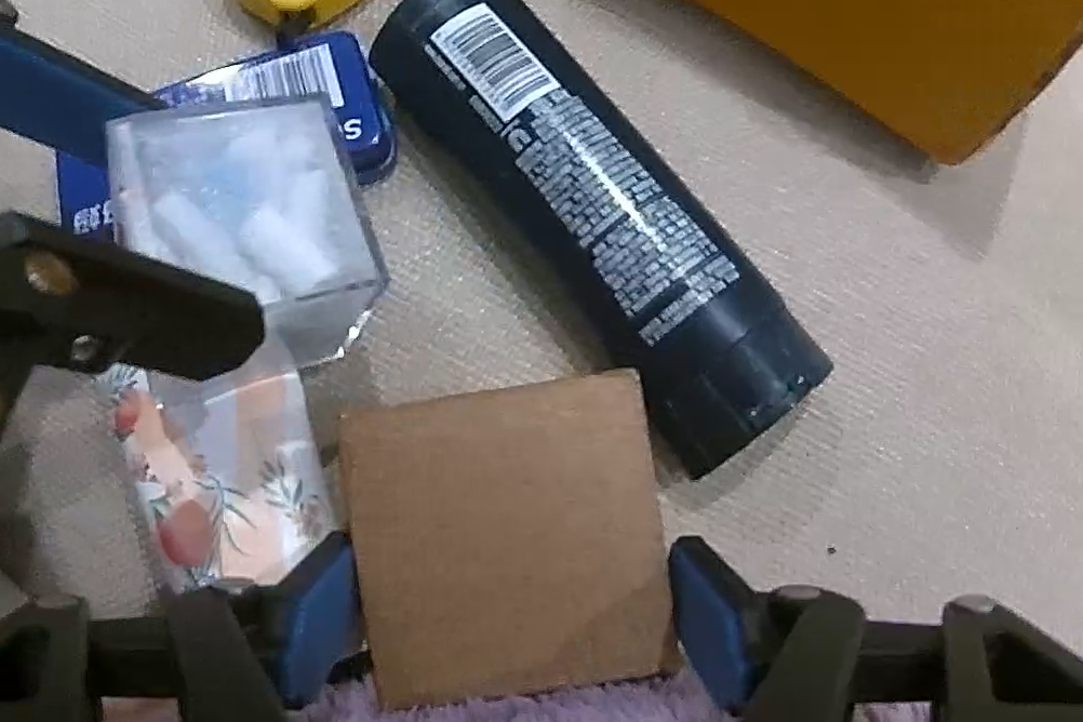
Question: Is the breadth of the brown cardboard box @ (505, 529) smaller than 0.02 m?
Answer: No.

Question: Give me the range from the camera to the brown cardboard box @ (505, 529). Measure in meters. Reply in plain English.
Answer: The distance from the camera to the brown cardboard box @ (505, 529) is 0.123 m.

